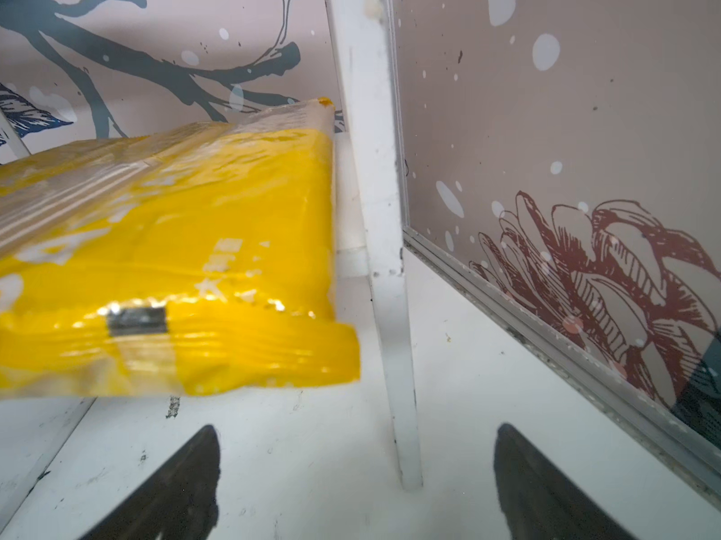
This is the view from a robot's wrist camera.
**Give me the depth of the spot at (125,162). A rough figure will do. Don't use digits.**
sixteen centimetres

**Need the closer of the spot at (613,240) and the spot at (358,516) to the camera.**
the spot at (358,516)

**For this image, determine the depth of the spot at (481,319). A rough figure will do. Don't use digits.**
twenty-nine centimetres

